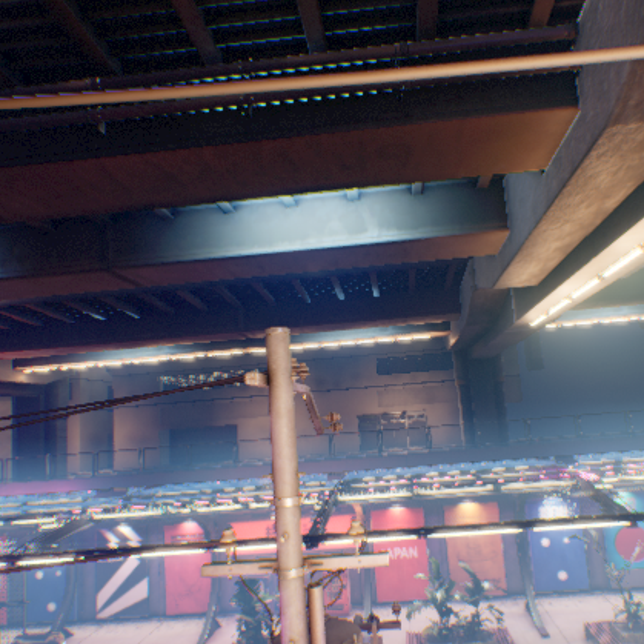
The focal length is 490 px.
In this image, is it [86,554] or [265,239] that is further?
[265,239]

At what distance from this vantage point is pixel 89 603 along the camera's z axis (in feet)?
82.4

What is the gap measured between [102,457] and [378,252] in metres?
46.4

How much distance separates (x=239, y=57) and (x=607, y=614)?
23757 mm

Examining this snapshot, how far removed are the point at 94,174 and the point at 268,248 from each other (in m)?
5.26

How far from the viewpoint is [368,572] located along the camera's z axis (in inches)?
852

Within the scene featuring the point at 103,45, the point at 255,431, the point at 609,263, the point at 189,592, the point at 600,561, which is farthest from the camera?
the point at 255,431

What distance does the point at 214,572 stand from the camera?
4060 millimetres

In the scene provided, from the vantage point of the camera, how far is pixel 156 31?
843 cm

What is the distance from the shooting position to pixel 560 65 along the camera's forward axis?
61.0 inches

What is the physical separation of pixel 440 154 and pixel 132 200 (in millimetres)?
6196

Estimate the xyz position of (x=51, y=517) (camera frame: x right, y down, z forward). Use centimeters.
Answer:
(-797, 587, 1528)

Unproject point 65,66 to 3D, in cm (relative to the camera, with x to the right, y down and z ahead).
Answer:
(-431, -431, 932)

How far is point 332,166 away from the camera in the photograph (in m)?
9.50

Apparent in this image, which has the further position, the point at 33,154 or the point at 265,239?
the point at 265,239

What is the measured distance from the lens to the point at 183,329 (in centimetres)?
2616

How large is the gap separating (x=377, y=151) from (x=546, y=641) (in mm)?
18997

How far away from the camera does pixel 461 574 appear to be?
22185 mm

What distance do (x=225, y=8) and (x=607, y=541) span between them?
25098mm

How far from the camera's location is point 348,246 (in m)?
13.8

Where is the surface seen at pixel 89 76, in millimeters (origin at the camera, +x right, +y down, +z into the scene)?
(-3930, -4200, 9352)

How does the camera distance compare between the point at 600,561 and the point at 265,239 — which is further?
the point at 600,561

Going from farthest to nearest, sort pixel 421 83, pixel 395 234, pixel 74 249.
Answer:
pixel 74 249 → pixel 395 234 → pixel 421 83
